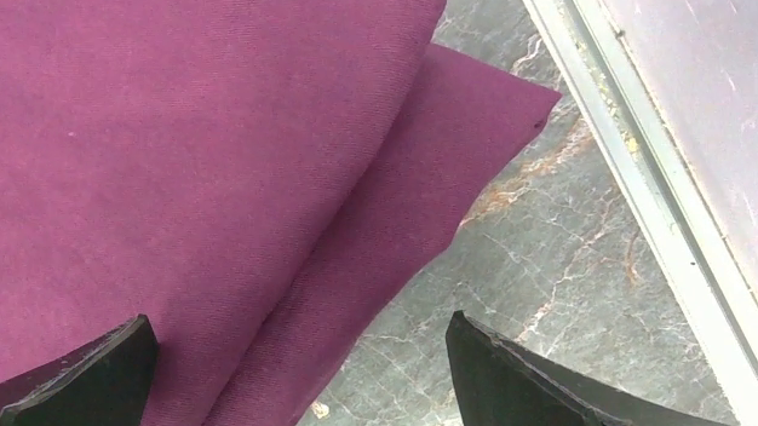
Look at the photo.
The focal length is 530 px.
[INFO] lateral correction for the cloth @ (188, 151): Left.
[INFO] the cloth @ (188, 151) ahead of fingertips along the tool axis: 5.5 cm.
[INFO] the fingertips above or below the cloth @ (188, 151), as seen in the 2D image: Below.
